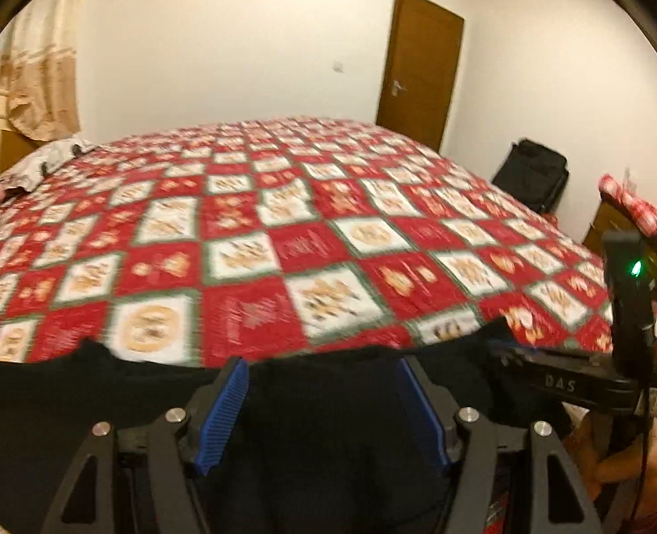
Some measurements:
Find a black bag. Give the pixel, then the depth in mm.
(530, 176), 1674 mm
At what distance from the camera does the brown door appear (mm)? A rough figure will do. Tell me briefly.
The camera sees the brown door at a depth of 2020 mm.
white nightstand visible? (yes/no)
No.
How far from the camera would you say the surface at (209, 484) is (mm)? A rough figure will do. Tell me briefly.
The distance from the camera to the surface at (209, 484) is 107 mm.
